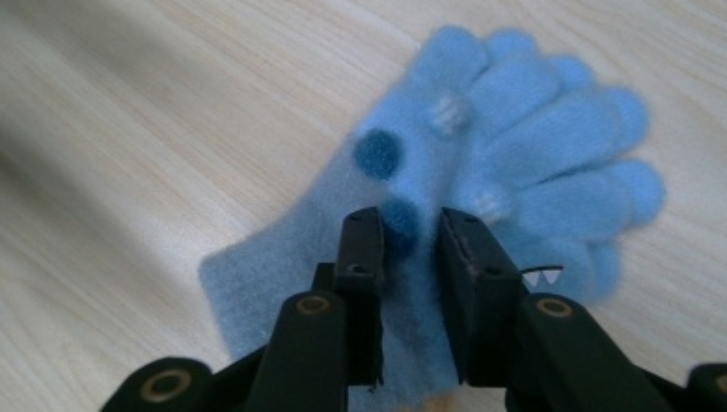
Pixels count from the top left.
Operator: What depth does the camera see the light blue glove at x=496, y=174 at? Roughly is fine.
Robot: About 10 centimetres.
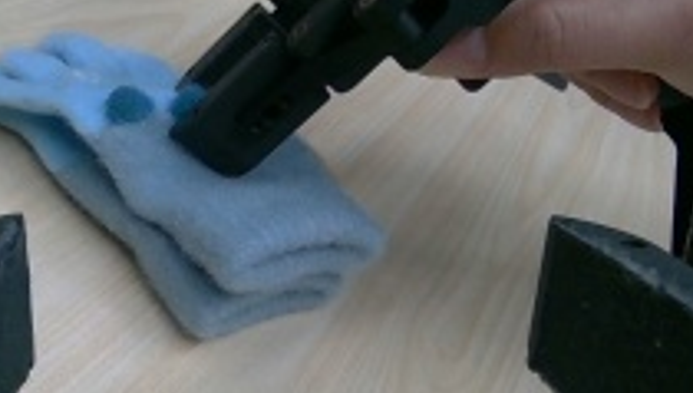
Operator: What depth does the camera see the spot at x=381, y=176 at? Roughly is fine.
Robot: About 29 centimetres.
